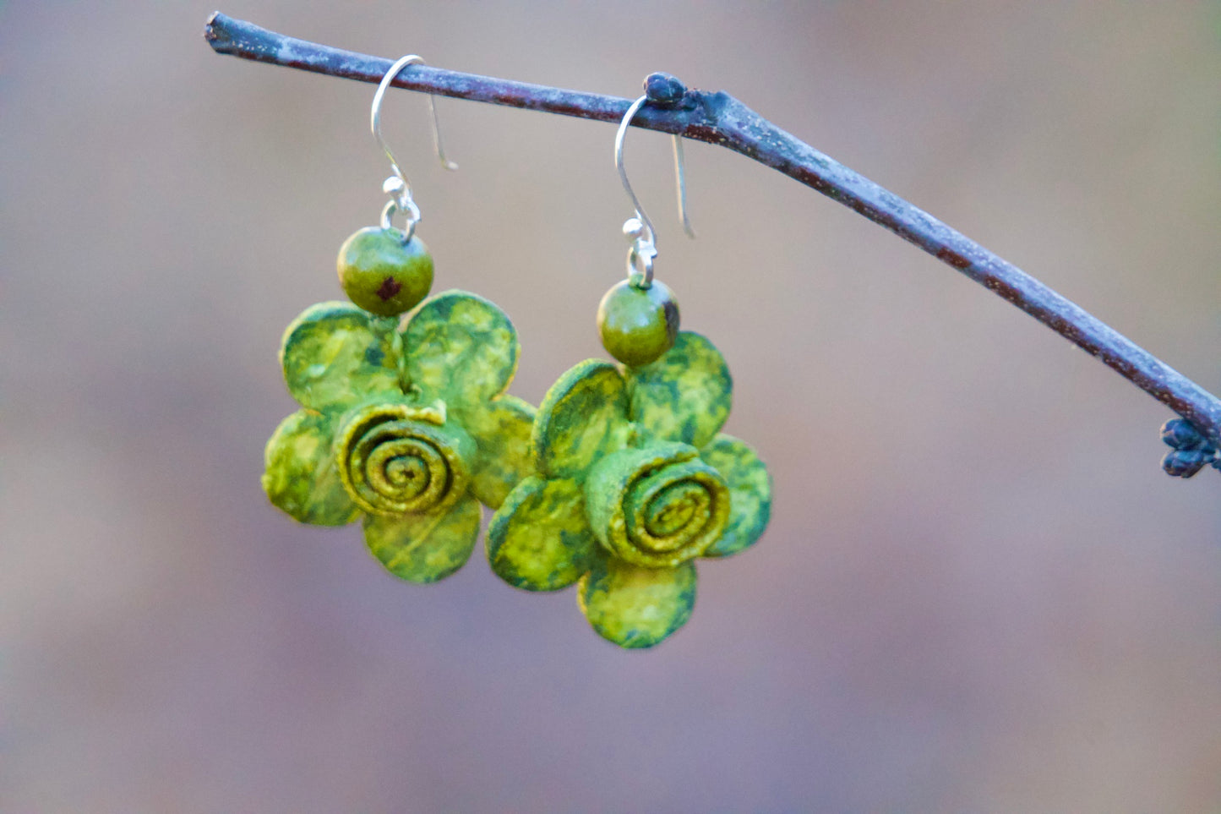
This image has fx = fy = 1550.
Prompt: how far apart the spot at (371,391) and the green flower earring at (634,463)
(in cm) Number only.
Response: 3

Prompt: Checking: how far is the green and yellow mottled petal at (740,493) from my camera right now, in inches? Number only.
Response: 6

